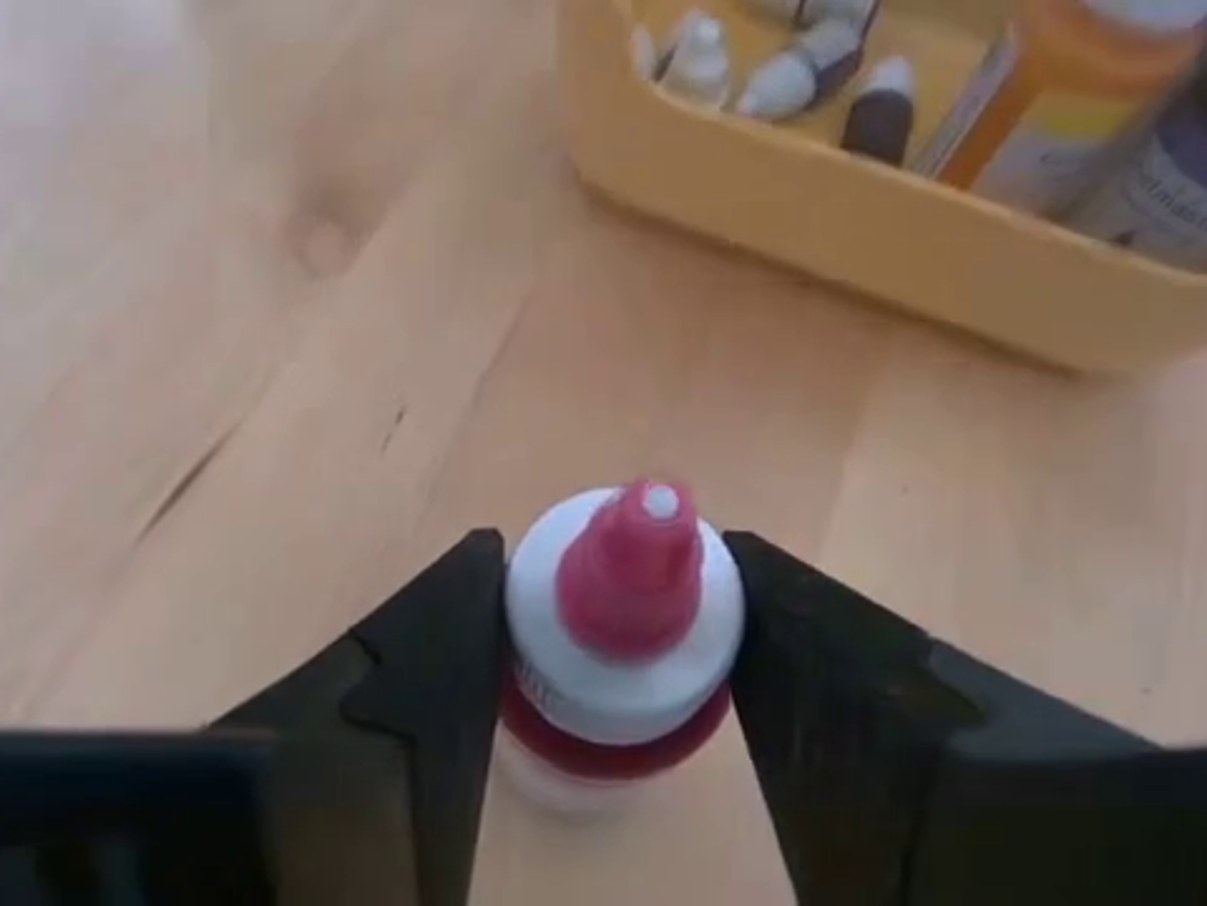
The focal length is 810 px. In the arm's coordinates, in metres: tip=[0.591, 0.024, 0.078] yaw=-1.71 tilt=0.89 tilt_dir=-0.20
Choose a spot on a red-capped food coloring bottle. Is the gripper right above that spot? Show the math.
Red-capped food coloring bottle: at (624, 600)
Going straight down, the gripper lands at: (606, 586)
Offset right in the image ≈ -0.003 m
Offset up in the image ≈ -0.010 m
Image right, in the arm's axes = (cos(yaw), sin(yaw)) = (cos(-1.71), sin(-1.71)) = (-0.139, -0.990)
Image up, in the arm's axes = (-sin(yaw), cos(yaw)) = (0.990, -0.139)
Move = offset right · image right + offset up · image up = -0.003 · (-0.139, -0.990) + (-0.010) · (0.990, -0.139) = (-0.009, 0.004) m
Goal = tip + move = (0.591, 0.024) + (-0.009, 0.004) = (0.582, 0.028) m
Distance to move = √((-0.009)² + 0.004²) = 0.010 m
Lined up (within 0.02 m)? 0.010 < 0.02, so yes
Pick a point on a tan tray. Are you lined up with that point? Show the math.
Tan tray: at (984, 268)
Going straight down, the gripper lands at: (606, 586)
Offset right in the image ≈ 0.097 m
Offset up in the image ≈ 0.092 m
Image right, in the arm's axes = (cos(yaw), sin(yaw)) = (cos(-1.71), sin(-1.71)) = (-0.139, -0.990)
Image up, in the arm's axes = (-sin(yaw), cos(yaw)) = (0.990, -0.139)
Move = offset right · image right + offset up · image up = 0.097 · (-0.139, -0.990) + 0.092 · (0.990, -0.139) = (0.078, -0.109) m
Goal = tip + move = (0.591, 0.024) + (0.078, -0.109) = (0.669, -0.085) m
Distance to move = √(0.078² + (-0.109)²) = 0.134 m
Lined up (within 0.02 m)? 0.134 ≥ 0.02, so no
